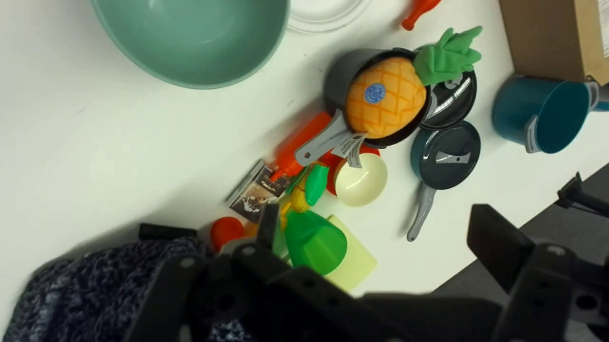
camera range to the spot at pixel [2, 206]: 37.5 cm.
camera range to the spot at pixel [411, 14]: 45.0 cm.
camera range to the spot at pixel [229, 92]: 41.7 cm.
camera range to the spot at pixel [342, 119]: 40.4 cm.
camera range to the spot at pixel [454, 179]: 55.2 cm.
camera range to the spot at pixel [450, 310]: 9.1 cm.
